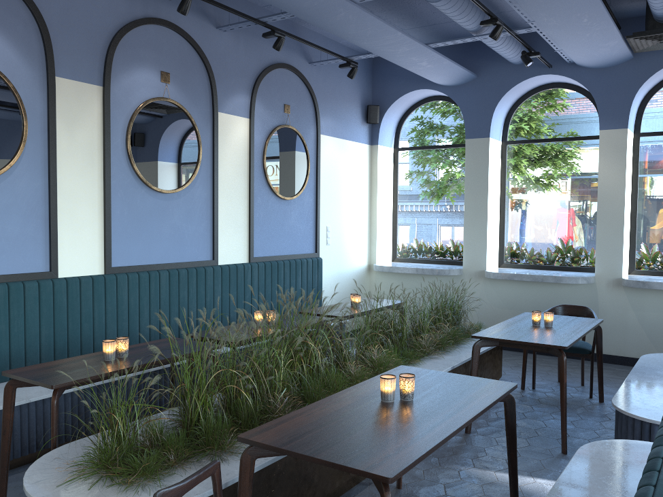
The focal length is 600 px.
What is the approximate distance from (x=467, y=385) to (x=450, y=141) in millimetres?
5797

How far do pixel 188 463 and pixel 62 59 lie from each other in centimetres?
334

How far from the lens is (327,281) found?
7.76 meters

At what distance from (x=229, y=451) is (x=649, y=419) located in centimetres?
249

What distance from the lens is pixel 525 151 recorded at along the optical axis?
25.8ft

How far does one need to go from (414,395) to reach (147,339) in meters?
3.07

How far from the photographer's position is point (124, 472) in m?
2.60

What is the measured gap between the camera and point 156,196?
17.8ft

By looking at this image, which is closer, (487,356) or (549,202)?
(487,356)

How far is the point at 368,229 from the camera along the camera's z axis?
859cm

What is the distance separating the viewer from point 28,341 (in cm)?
440

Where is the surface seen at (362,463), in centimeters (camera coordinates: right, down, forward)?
(11, 77, 215)

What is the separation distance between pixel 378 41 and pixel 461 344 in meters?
3.05

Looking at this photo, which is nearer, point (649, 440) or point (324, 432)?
point (324, 432)

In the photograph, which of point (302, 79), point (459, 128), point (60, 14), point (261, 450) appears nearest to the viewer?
point (261, 450)

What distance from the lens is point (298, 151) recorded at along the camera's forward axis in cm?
712

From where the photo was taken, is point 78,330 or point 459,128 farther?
point 459,128

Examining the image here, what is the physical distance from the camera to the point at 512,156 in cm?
796

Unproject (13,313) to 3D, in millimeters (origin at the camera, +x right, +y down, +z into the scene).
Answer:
(-2257, 458, 4301)

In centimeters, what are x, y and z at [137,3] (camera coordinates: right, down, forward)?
(-166, -209, 518)

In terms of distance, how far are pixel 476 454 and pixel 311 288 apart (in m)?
3.52

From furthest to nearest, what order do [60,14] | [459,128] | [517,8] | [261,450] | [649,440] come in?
1. [459,128]
2. [517,8]
3. [60,14]
4. [649,440]
5. [261,450]

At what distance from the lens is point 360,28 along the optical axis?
5.60m
